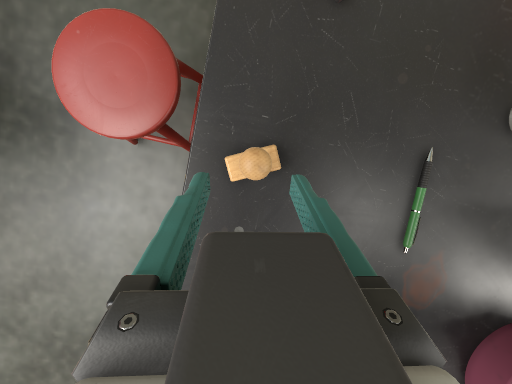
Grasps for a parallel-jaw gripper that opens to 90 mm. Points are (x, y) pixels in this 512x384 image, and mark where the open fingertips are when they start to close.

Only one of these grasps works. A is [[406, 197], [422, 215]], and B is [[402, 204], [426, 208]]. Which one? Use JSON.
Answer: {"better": "B", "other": "slips"}

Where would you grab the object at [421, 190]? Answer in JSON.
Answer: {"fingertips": [[404, 199], [426, 203]]}

